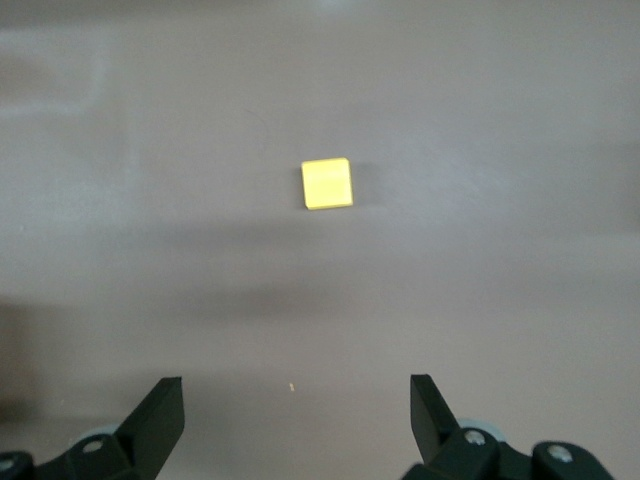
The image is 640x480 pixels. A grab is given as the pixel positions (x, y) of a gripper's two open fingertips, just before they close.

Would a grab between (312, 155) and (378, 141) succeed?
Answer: No

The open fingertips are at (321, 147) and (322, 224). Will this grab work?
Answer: Yes

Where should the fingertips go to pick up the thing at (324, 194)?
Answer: [[298, 187], [359, 183]]

